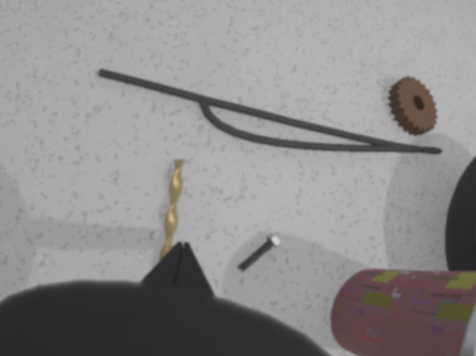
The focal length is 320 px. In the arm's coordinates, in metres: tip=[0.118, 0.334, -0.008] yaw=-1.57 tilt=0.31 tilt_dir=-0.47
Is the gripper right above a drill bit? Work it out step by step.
Drill bit: at (172, 210)
Going straight down, the gripper lands at: (179, 249)
Offset right in the picture ≈ -0.005 m
Offset up in the picture ≈ 0.024 m
Picture right, in the arm's axes = (cos(yaw), sin(yaw)) = (cos(-1.57), sin(-1.57)) = (0.001, -1.000)
Picture up, in the arm's axes = (-sin(yaw), cos(yaw)) = (1.000, 0.001)
Move = offset right × picture right + offset up × picture up = -0.005 × (0.001, -1.000) + 0.024 × (1.000, 0.001) = (0.024, 0.005) m
New position = tip + move = (0.118, 0.334) + (0.024, 0.005) = (0.142, 0.339) m
Distance to move = √(0.024² + 0.005²) = 0.025 m
Lined up (within 0.02 m)? 0.025 ≥ 0.02, so no
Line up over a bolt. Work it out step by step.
Bolt: at (259, 252)
Going straight down, the gripper lands at: (179, 249)
Offset right in the picture ≈ 0.049 m
Offset up in the picture ≈ -0.002 m
Picture right, in the arm's axes = (cos(yaw), sin(yaw)) = (cos(-1.57), sin(-1.57)) = (0.001, -1.000)
Picture up, in the arm's axes = (-sin(yaw), cos(yaw)) = (1.000, 0.001)
Move = offset right × picture right + offset up × picture up = 0.049 × (0.001, -1.000) + (-0.002) × (1.000, 0.001) = (-0.002, -0.049) m
New position = tip + move = (0.118, 0.334) + (-0.002, -0.049) = (0.116, 0.285) m
Distance to move = √((-0.002)² + (-0.049)²) = 0.049 m
Already lined up (within 0.02 m)? 0.049 ≥ 0.02, so no
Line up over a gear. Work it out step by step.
Gear: at (407, 109)
Going straight down, the gripper lands at: (179, 249)
Offset right in the picture ≈ 0.189 m
Offset up in the picture ≈ 0.106 m
Picture right, in the arm's axes = (cos(yaw), sin(yaw)) = (cos(-1.57), sin(-1.57)) = (0.001, -1.000)
Picture up, in the arm's axes = (-sin(yaw), cos(yaw)) = (1.000, 0.001)
Move = offset right × picture right + offset up × picture up = 0.189 × (0.001, -1.000) + 0.106 × (1.000, 0.001) = (0.106, -0.189) m
New position = tip + move = (0.118, 0.334) + (0.106, -0.189) = (0.224, 0.145) m
Distance to move = √(0.106² + (-0.189)²) = 0.217 m
Already lined up (within 0.02 m)? 0.217 ≥ 0.02, so no
